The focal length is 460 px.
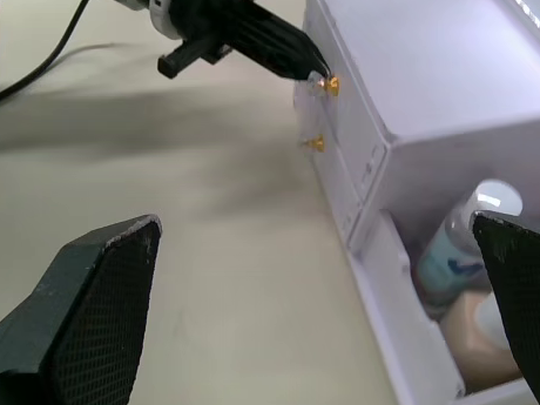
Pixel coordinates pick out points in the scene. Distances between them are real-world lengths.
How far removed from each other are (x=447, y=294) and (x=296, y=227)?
11.6cm

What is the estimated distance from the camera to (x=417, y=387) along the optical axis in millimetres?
250

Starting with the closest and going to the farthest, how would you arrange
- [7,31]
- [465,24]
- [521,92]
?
[521,92] < [465,24] < [7,31]

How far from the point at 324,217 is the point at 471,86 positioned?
0.14m

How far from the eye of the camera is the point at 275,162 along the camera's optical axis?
1.212 feet

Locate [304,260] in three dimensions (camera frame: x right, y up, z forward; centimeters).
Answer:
(2.4, -3.9, 32.4)

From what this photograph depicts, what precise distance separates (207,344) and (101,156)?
0.562 ft

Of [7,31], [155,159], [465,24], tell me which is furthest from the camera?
[7,31]

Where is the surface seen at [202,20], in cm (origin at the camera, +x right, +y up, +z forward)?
(-4.3, 11.6, 29.0)

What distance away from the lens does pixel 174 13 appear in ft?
0.95

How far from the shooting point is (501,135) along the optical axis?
0.786 ft

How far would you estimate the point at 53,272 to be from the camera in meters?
0.07

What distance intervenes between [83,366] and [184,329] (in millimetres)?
233

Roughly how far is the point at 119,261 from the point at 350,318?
245mm

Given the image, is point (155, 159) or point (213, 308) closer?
point (213, 308)

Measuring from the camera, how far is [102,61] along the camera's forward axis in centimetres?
42.3

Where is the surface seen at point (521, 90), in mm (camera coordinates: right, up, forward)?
(139, 62, 249)

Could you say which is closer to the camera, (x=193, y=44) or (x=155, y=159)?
(x=193, y=44)

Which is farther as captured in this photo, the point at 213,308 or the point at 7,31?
the point at 7,31

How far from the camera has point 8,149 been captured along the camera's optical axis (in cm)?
35.9

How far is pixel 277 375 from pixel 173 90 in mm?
255

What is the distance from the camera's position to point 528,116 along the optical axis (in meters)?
0.23

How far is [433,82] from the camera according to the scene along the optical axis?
0.25 metres
